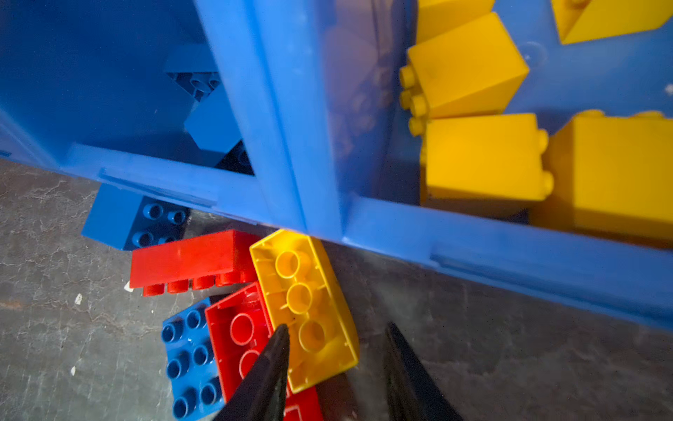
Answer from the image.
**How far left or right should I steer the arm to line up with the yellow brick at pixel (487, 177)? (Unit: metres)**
0.056 m right

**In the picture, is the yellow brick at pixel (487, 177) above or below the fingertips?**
above

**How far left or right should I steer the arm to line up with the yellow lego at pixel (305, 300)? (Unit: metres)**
0.014 m left

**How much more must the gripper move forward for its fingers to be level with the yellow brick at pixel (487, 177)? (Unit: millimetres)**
19 mm

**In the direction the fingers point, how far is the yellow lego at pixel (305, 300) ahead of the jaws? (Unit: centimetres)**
1.8 cm

